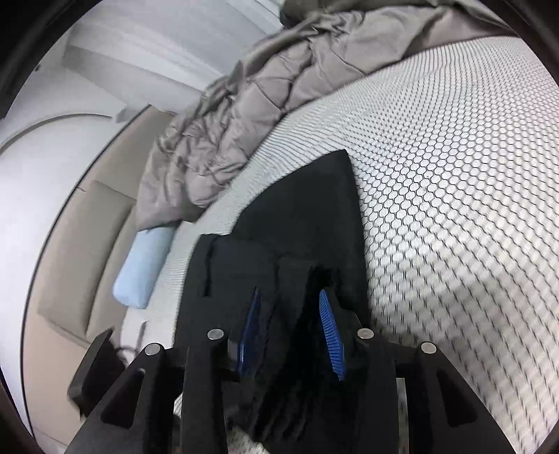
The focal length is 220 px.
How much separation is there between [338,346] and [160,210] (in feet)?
2.78

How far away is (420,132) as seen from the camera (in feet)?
0.56

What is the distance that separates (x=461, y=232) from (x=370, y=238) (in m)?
0.08

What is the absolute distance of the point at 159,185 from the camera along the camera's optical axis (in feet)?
2.38

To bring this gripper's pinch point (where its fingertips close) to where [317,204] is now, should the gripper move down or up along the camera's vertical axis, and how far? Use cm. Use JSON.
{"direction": "up", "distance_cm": 7.2}

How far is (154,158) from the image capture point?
0.73 meters

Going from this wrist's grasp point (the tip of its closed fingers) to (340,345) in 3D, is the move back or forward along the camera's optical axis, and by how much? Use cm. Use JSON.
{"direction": "back", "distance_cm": 5.7}

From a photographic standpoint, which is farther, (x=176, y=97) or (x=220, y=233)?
(x=176, y=97)

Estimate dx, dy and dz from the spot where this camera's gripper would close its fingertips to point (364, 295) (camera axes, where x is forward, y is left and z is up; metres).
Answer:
(0.012, -0.052, -0.002)

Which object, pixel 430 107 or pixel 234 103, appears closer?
pixel 430 107

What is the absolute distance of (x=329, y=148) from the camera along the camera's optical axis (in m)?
0.28

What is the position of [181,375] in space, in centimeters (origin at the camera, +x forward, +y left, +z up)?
(6.4, 4.2, -5.3)

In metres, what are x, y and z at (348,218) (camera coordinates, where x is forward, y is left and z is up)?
(0.176, -0.050, 0.019)

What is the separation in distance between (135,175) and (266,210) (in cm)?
131.4

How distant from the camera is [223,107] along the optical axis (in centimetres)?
62.5

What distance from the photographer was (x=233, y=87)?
572 millimetres

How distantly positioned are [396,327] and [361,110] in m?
0.30

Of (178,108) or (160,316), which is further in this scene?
(178,108)

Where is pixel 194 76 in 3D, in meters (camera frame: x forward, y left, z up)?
(1.105, 0.694, 1.203)

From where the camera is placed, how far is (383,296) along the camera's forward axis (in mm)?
139

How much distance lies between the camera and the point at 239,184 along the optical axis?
50.2cm

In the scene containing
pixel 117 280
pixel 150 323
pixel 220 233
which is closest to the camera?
pixel 220 233

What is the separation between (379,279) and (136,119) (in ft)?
6.22

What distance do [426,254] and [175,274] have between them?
0.62m

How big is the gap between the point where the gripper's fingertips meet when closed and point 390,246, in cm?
8.5

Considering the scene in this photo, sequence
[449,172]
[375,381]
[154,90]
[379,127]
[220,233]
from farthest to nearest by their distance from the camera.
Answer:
[154,90] → [220,233] → [379,127] → [449,172] → [375,381]

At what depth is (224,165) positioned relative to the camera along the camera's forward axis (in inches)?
21.43
